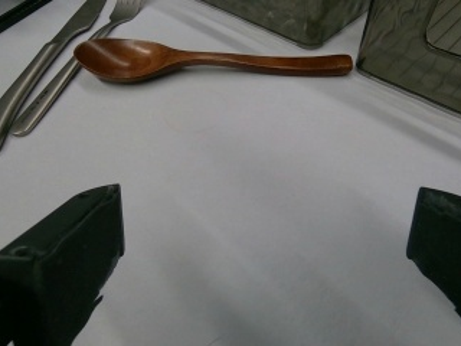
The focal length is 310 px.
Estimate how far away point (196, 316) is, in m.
0.121
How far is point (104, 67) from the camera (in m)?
0.204
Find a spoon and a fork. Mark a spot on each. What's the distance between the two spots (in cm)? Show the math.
Spoon: pixel (121, 61), depth ≈ 20.5 cm
Fork: pixel (30, 120), depth ≈ 19.5 cm
Difference in the image plane ≈ 6.7 cm
Depth difference = 20.5 − 19.5 = 1.0 cm
Distance = √(difference in the image plane² + depth difference²) = √(6.7² + 1.0²) = 6.8 cm
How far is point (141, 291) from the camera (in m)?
0.129
